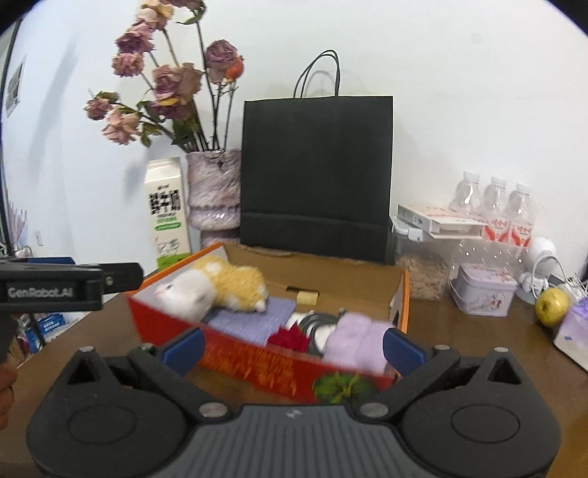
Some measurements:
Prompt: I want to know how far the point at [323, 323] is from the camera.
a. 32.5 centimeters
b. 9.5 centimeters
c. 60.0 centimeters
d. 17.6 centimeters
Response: a

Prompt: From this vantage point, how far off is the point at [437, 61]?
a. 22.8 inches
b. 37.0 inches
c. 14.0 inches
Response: c

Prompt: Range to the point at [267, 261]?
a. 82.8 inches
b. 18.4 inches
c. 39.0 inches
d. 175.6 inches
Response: b

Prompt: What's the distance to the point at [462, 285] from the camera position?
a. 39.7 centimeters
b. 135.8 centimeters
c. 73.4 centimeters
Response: a

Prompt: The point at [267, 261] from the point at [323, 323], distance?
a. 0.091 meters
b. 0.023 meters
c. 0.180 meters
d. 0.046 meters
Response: c

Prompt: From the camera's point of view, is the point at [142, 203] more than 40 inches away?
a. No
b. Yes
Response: a

